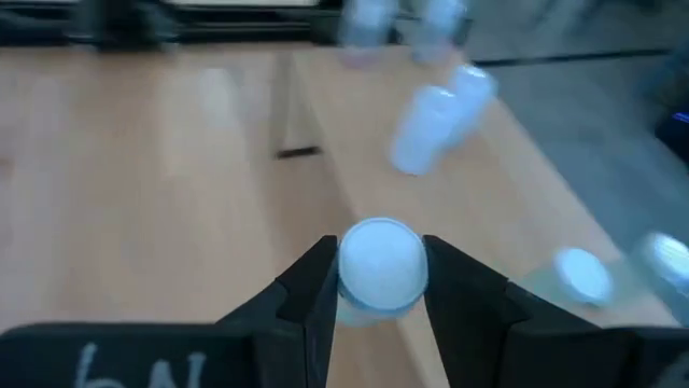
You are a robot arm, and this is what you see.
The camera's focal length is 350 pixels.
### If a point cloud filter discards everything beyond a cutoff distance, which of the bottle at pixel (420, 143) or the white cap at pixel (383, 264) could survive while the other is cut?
The white cap.

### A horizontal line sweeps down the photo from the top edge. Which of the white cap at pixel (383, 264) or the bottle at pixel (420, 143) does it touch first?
The bottle.

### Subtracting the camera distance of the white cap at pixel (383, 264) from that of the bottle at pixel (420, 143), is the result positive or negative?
Positive.

